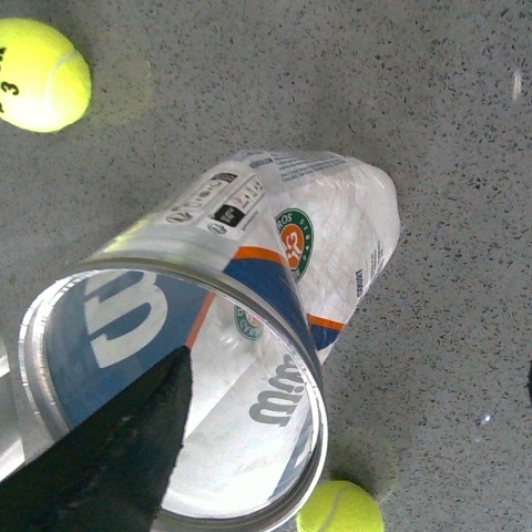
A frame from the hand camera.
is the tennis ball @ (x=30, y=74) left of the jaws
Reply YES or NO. YES
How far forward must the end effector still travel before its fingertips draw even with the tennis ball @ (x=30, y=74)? 0.227 meters
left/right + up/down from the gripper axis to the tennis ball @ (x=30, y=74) left 0.190 meters, up 0.039 meters
